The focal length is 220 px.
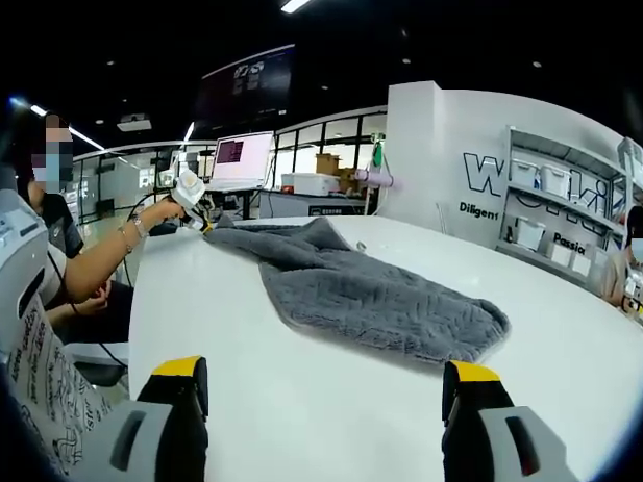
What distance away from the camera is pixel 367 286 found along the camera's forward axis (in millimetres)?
287

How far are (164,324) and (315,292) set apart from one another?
0.672ft

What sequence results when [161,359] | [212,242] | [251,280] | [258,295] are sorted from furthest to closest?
[212,242] → [251,280] → [258,295] → [161,359]

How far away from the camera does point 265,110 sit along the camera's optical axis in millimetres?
752

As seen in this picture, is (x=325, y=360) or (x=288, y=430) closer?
(x=288, y=430)

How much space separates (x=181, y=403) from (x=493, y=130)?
3.40 metres

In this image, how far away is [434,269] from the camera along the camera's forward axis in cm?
47.4

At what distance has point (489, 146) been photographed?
6.821 ft

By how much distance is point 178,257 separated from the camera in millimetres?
394

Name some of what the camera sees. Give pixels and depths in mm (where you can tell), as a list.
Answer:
- person (54, 239)
- towel (356, 292): 284 mm
- table (304, 406): 136 mm

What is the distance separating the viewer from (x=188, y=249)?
45.1cm

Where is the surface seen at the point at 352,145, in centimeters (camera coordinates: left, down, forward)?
(-66.2, -208.2, 440.9)

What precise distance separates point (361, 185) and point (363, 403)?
126.71 inches

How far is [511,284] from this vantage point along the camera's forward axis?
0.41 meters

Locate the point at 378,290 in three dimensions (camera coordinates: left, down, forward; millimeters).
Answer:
(-77, 67, 282)

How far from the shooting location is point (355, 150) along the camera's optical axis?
14.366 feet

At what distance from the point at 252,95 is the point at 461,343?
41.18 inches

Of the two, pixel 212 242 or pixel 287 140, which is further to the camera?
pixel 287 140
